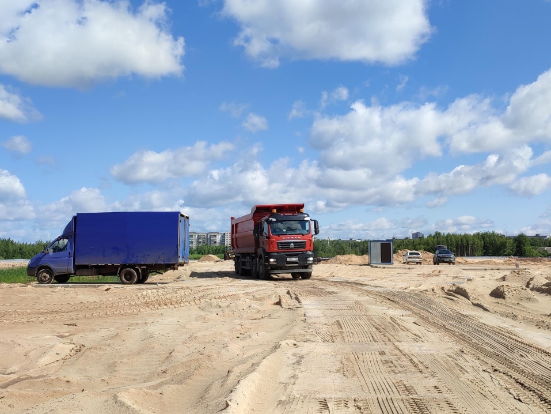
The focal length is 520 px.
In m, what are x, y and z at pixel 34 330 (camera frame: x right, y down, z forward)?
(-5.41, 2.77, 11.85)

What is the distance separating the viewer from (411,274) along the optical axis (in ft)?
109

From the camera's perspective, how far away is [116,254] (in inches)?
976

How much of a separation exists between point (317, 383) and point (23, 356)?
5243mm

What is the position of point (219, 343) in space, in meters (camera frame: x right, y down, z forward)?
(-1.04, 2.51, 9.71)

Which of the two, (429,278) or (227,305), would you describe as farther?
(429,278)

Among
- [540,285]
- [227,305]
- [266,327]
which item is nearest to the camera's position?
[266,327]

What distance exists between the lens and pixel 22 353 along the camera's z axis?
9.13m

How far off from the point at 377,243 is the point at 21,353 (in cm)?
4214

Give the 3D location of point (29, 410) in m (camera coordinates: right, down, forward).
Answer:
(-2.62, 2.17, 5.64)

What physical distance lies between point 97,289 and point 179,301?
678cm

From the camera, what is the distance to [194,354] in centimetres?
866

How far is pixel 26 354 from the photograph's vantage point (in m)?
9.11

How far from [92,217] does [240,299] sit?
35.6 ft

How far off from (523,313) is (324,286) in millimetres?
10485

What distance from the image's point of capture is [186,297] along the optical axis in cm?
1858

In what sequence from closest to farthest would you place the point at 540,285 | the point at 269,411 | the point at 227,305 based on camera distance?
the point at 269,411 → the point at 227,305 → the point at 540,285

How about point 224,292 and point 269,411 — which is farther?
point 224,292

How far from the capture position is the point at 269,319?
1328 cm

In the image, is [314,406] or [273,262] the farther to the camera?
[273,262]

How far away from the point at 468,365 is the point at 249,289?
45.9 feet

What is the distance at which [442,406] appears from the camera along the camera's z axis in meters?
5.85

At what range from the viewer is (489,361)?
318 inches
